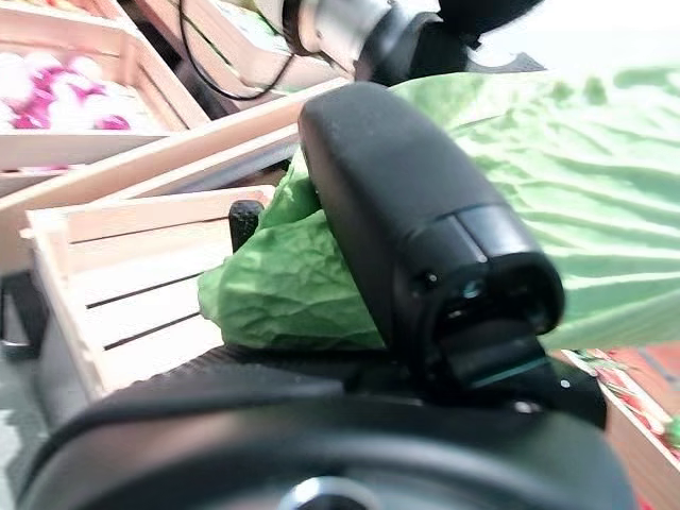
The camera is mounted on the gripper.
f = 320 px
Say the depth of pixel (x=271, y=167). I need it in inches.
26.1 inches
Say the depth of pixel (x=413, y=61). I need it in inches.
7.8 inches
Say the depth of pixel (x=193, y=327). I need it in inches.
20.8 inches
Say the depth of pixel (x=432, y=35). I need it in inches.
7.6 inches
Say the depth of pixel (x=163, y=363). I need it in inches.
18.5 inches
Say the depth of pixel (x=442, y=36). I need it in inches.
7.6 inches
